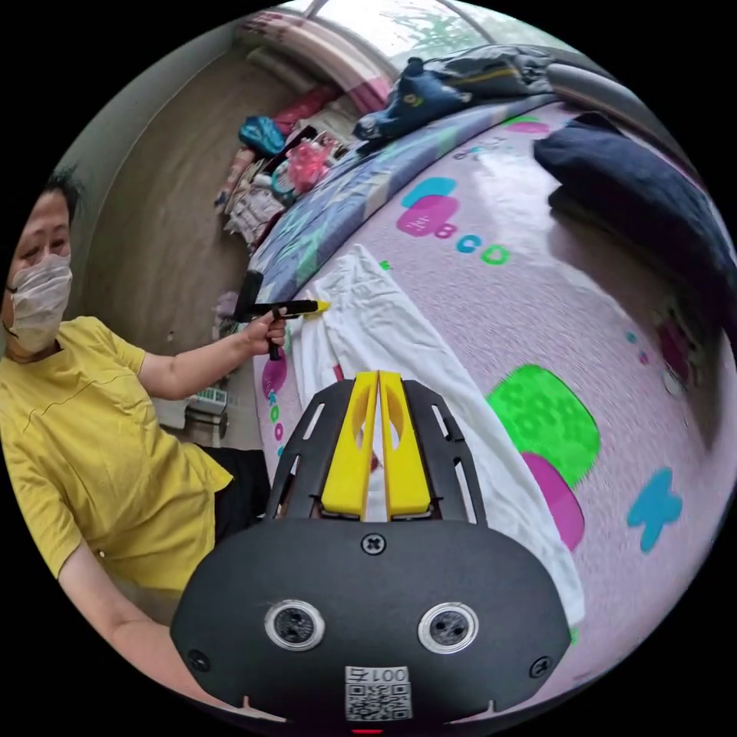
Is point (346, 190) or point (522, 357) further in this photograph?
point (346, 190)

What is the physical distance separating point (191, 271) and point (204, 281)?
0.238 meters

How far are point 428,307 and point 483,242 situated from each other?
0.497 ft

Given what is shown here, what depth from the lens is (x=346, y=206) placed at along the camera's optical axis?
1.744 feet

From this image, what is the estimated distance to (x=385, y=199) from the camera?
0.493 meters

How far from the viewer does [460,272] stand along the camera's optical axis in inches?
11.99

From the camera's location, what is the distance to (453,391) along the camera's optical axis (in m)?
0.262

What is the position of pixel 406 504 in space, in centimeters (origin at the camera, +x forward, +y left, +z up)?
(5.9, -1.1, -3.9)

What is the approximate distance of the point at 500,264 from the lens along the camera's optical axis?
0.264m

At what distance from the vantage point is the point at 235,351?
41.3 centimetres

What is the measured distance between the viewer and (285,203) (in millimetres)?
1207

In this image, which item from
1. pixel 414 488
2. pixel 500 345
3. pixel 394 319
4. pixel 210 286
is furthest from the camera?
pixel 210 286

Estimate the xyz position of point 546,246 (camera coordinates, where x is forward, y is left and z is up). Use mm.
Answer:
(219, -259, 192)

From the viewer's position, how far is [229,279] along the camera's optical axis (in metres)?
2.397

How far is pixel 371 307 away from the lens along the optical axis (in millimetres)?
392

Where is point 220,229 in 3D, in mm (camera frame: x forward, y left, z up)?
(1875, 1823, 1783)

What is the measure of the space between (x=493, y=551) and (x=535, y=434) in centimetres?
21.1

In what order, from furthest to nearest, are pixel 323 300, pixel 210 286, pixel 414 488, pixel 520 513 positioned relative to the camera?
pixel 210 286, pixel 323 300, pixel 520 513, pixel 414 488

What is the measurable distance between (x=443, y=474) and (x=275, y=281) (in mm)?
782

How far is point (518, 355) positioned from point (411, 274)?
0.782 feet

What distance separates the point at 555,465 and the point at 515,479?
1.87 inches

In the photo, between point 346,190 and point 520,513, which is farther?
point 346,190

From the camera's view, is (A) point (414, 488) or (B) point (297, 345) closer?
(A) point (414, 488)
